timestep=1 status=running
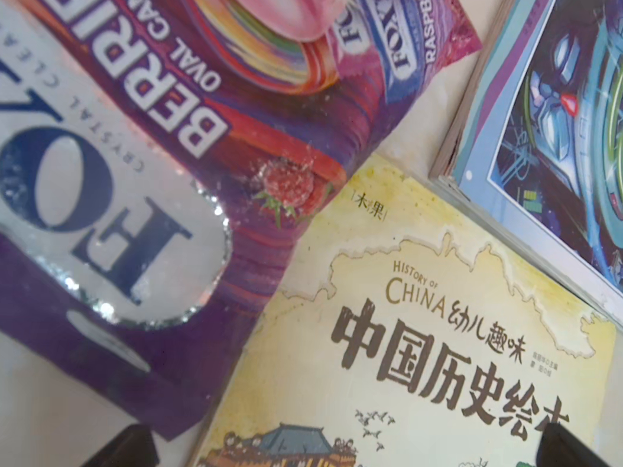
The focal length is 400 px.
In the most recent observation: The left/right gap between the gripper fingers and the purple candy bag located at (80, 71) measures 5.7 cm to the left.
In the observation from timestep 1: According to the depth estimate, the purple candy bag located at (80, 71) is 8.5 cm from the camera.
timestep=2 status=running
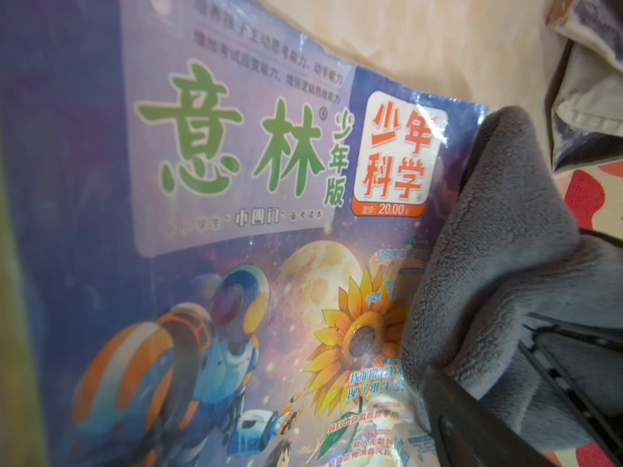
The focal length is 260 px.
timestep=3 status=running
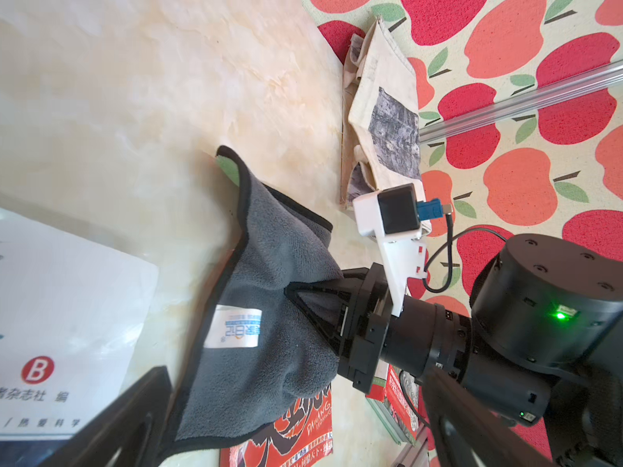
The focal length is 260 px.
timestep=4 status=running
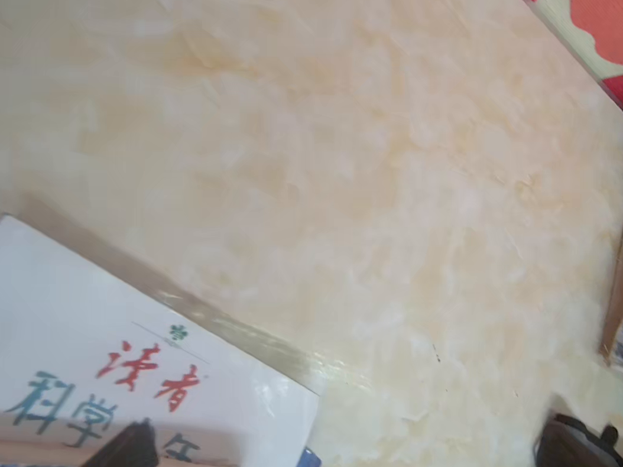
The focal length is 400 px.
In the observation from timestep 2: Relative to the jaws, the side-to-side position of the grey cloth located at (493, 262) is 8.9 cm to the right.
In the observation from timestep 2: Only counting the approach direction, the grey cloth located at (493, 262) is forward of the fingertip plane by 3.7 cm.
